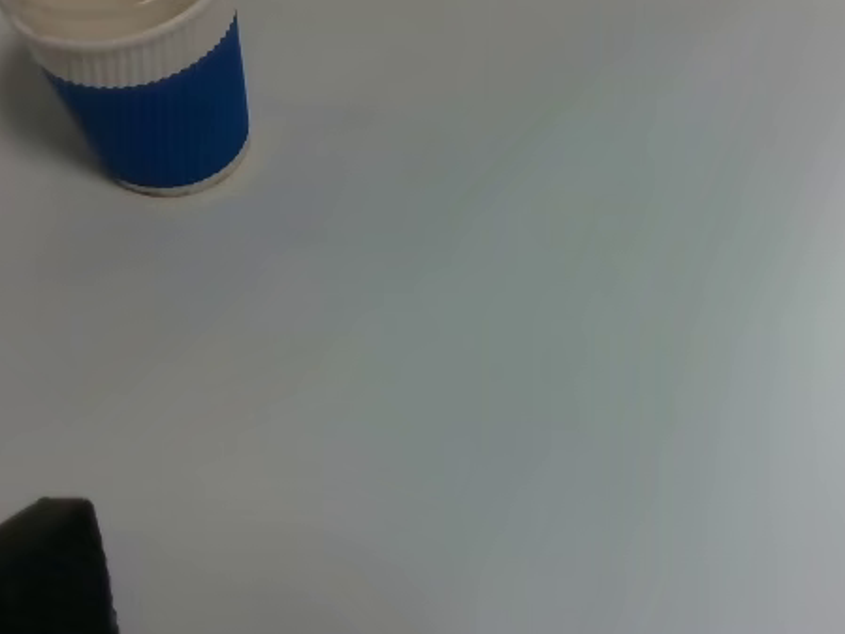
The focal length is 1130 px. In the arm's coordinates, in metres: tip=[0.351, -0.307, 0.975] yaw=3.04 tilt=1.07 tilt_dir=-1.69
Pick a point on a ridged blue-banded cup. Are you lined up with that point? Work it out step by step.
Ridged blue-banded cup: at (138, 42)
Where the gripper would land, going straight down: below the picture
Gap right in the picture ≈ -0.135 m
Gap up in the picture ≈ 0.245 m
Picture right, in the arm's axes = (cos(yaw), sin(yaw)) = (cos(3.04), sin(3.04)) = (-0.995, 0.101)
Picture up, in the arm's axes = (-sin(yaw), cos(yaw)) = (-0.101, -0.995)
Move = gap right × picture right + gap up × picture up = -0.135 × (-0.995, 0.101) + 0.245 × (-0.101, -0.995) = (0.110, -0.257) m
Goal = tip + move = (0.351, -0.307) + (0.110, -0.257) = (0.461, -0.564) m
Length of the move = √(0.110² + (-0.257)²) = 0.280 m
Lined up (within 0.02 m)? 0.280 ≥ 0.02, so no
